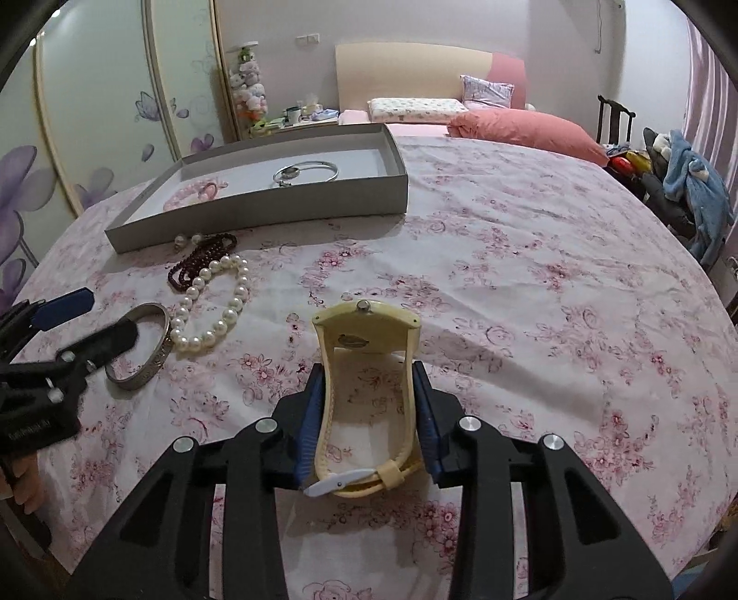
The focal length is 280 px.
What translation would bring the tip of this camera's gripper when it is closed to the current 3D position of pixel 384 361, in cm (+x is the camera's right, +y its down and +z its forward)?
(0.7, -0.6, 0.8)

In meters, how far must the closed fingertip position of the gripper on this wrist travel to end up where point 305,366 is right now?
0.03

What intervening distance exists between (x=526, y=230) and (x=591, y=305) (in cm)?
8.7

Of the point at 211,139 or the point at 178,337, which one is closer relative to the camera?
the point at 178,337

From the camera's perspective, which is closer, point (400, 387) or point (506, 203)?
point (400, 387)

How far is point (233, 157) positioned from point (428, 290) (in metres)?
0.36

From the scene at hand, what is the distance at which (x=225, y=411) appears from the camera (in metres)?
0.12

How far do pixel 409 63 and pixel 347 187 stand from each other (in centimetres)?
208.7

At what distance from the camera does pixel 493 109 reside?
1.01m

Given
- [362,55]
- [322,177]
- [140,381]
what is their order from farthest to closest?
[362,55]
[322,177]
[140,381]

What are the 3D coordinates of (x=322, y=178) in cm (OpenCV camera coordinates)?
(-5.0, -13.0, 28.5)

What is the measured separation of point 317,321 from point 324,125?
6.313 feet

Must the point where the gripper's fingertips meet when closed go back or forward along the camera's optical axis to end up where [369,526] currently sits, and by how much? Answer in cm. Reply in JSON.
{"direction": "back", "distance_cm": 4.4}

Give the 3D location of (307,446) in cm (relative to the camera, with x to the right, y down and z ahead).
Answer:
(-1.8, 4.3, 7.4)

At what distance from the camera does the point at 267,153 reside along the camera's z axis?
0.35 m

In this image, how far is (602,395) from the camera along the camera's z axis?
0.11 meters

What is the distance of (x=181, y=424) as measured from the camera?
113mm

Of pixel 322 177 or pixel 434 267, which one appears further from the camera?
pixel 322 177

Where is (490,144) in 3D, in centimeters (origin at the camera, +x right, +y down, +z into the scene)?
(19.8, -25.3, 38.3)

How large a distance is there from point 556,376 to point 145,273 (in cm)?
31.7

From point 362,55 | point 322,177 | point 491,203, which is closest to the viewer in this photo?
point 491,203

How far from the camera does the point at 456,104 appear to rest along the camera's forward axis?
5.078 ft

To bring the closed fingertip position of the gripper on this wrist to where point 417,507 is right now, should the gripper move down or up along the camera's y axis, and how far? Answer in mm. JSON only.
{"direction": "down", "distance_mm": 46}

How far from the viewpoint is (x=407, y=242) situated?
201mm

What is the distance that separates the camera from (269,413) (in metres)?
0.12

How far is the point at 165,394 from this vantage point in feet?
0.41

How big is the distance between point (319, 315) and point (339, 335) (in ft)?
0.04
